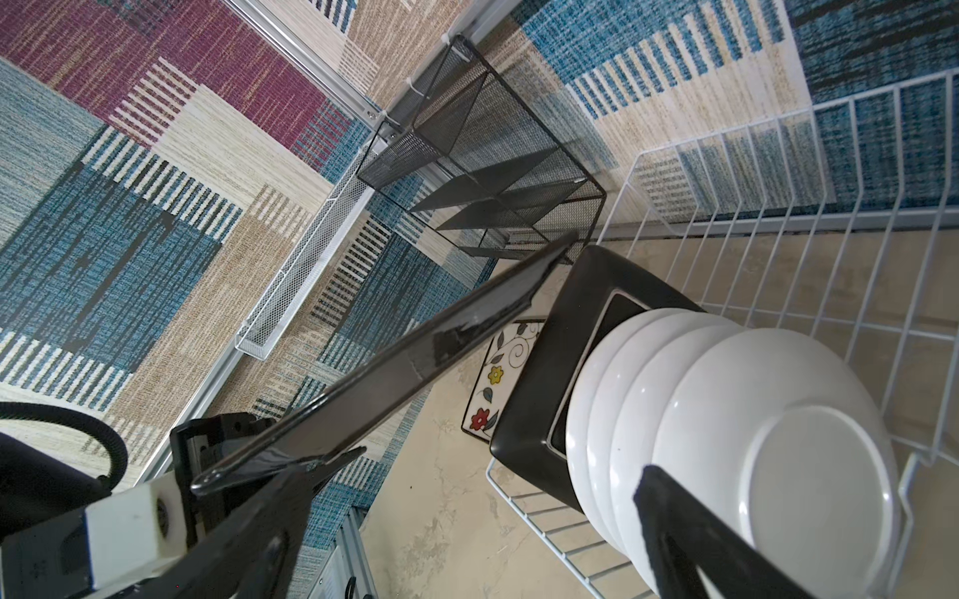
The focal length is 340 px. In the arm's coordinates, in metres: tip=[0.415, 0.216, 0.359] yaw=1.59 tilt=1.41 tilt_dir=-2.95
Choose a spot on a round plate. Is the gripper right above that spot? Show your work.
Round plate: pixel (770, 438)
Spot straight below the gripper: below the image
Error right in the image ~ 0.061 m
Error up in the image ~ 0.057 m
Image right, in the arm's axes = (cos(yaw), sin(yaw)) = (cos(1.59), sin(1.59)) = (-0.019, 1.000)
Image up, in the arm's axes = (-sin(yaw), cos(yaw)) = (-1.000, -0.019)
Move = error right * image right + error up * image up = 0.061 * (-0.019, 1.000) + 0.057 * (-1.000, -0.019) = (-0.058, 0.060) m
Target = tip + move = (0.415, 0.216) + (-0.058, 0.060) = (0.357, 0.276) m
Distance to move = sqrt((-0.058)**2 + 0.060**2) = 0.083 m
Lined up (within 0.02 m)? 0.083 >= 0.02, so no
